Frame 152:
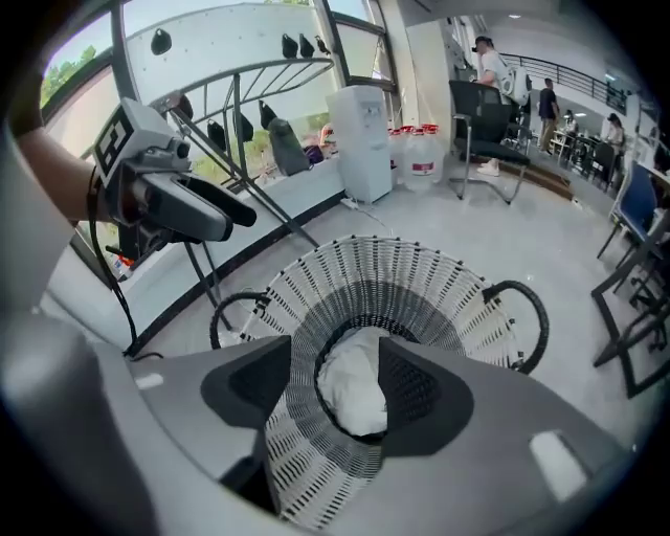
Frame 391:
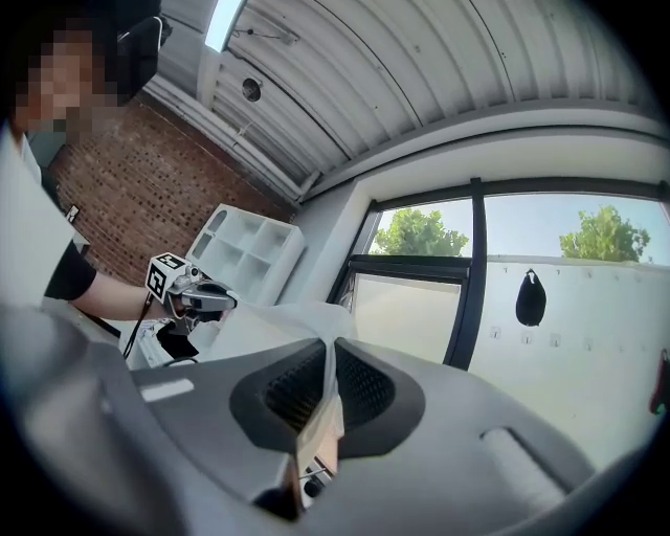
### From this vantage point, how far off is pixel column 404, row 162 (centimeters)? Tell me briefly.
About 101.7 cm.

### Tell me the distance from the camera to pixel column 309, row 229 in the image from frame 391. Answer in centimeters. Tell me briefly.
154.6 cm from the camera.

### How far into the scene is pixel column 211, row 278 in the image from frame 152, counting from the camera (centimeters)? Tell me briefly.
Approximately 94.4 cm.

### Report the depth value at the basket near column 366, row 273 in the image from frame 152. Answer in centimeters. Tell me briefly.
39.0 cm, roughly.

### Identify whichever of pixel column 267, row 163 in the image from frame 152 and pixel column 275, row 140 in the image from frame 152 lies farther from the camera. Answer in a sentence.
The farther one is pixel column 267, row 163 in the image from frame 152.

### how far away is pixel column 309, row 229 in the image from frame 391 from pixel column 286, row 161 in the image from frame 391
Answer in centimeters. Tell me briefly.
112.9 cm

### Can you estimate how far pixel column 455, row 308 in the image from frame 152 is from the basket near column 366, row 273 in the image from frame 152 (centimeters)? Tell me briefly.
About 21.2 cm, straight-line.

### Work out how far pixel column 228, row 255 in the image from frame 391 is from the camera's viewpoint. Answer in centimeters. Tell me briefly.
About 130.2 cm.

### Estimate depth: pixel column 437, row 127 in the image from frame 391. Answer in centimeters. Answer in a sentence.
I'd estimate 76.6 cm.

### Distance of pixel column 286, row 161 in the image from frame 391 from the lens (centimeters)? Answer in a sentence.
That's 185.8 cm.

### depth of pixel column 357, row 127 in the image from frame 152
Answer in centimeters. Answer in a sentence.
Pixel column 357, row 127 in the image from frame 152 sits about 82.0 cm away.

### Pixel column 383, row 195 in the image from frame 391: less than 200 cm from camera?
Yes

